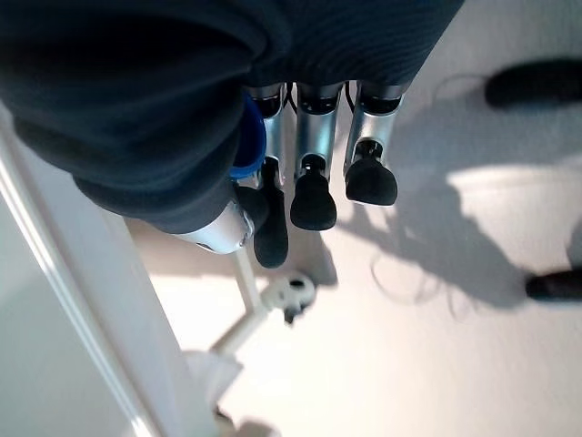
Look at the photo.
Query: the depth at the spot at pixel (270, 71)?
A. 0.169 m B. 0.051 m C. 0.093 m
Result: C. 0.093 m
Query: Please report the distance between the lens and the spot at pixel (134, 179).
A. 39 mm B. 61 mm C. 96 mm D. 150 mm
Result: B. 61 mm
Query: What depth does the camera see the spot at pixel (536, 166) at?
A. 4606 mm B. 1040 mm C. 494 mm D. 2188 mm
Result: C. 494 mm
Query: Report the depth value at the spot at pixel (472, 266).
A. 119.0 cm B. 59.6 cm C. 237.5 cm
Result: B. 59.6 cm
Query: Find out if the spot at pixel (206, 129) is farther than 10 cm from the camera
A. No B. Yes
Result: A. No
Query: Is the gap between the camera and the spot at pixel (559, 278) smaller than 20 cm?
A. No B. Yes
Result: A. No
